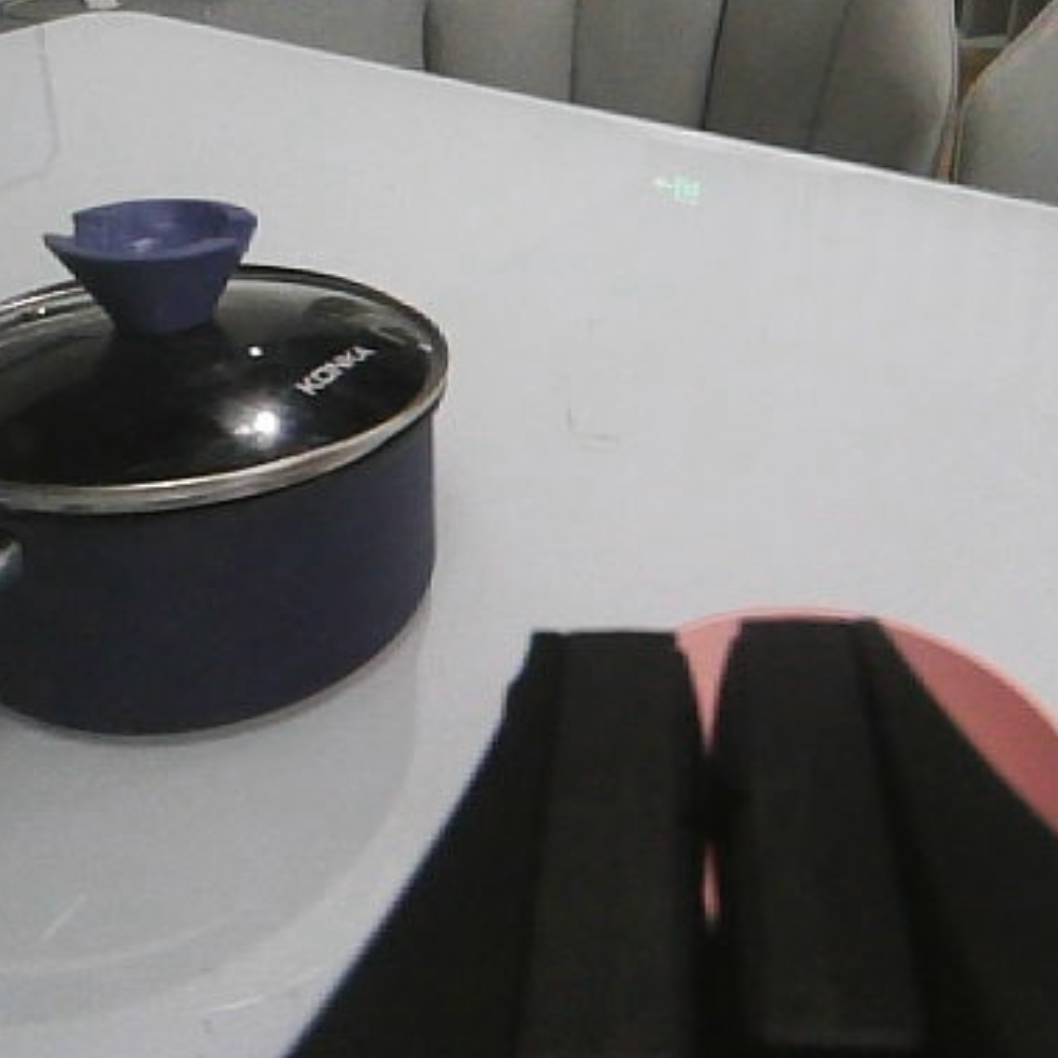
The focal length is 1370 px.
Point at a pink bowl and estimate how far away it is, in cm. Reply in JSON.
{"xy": [992, 709], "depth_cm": 38.7}
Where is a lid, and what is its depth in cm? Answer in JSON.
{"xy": [40, 407], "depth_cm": 39.7}
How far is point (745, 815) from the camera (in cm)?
9.0
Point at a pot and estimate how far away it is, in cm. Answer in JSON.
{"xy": [163, 457], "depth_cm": 38.2}
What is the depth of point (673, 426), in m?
0.607
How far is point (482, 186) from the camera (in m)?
0.852
